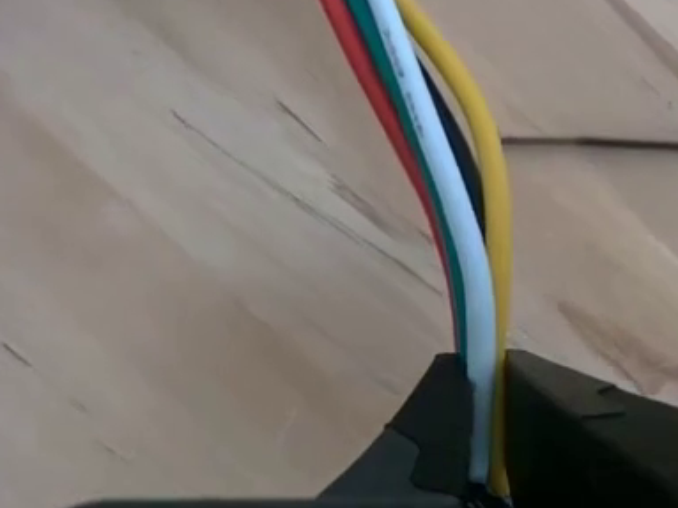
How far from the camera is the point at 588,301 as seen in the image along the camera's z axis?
5.79 inches

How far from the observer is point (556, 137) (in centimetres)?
15.0

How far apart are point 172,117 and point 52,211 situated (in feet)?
0.122

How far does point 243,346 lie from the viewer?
14.8 cm

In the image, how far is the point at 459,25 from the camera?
0.502 ft

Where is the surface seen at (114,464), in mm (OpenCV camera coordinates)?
(-55, 52, 147)

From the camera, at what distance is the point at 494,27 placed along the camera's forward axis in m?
0.153

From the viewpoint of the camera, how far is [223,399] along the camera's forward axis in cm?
14.8

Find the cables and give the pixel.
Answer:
(441, 186)

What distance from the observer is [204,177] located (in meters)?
0.152

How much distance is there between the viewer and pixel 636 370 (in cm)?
14.5

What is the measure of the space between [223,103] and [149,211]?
0.033 m

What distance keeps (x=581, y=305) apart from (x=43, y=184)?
0.462ft

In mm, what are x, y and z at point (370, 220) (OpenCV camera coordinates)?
(9, -9, 150)

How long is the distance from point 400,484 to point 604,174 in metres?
0.121
